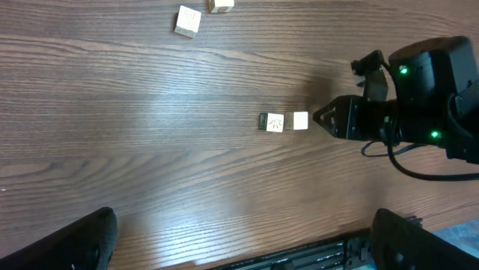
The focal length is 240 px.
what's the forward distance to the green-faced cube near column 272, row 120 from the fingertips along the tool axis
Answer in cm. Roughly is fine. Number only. 30
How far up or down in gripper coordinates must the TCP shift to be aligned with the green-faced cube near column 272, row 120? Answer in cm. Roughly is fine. down by 8
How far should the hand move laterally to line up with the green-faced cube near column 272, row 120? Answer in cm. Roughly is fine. right by 5
